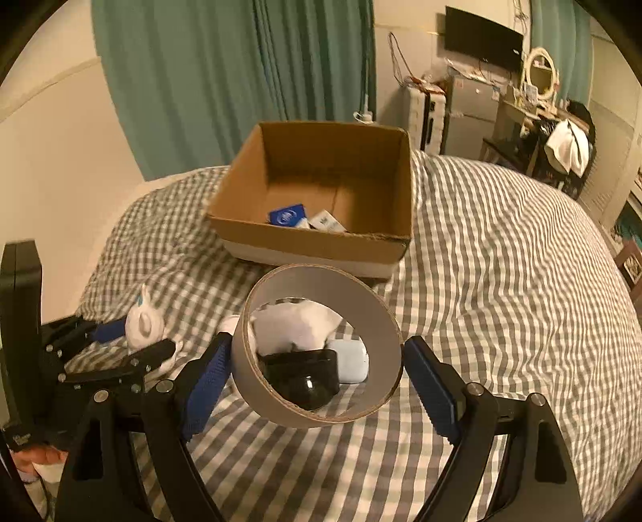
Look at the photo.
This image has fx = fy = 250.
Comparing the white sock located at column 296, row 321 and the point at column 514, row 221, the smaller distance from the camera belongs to the white sock located at column 296, row 321.
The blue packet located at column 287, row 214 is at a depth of 31 centimeters.
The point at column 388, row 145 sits 31 centimeters from the camera.
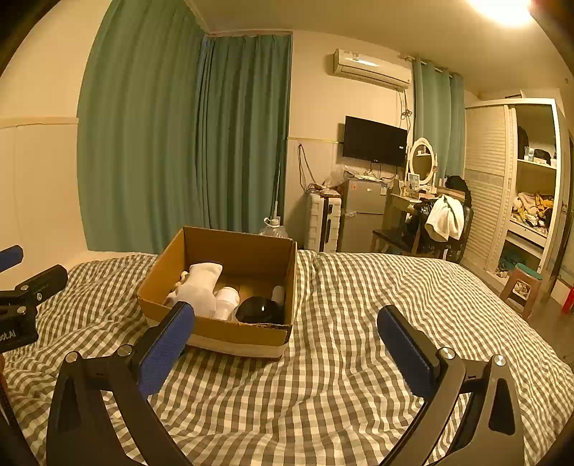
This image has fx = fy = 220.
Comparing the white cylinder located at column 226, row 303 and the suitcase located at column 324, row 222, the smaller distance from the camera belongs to the white cylinder.
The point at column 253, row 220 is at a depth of 218 centimeters.
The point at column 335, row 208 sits 181 centimeters from the camera.
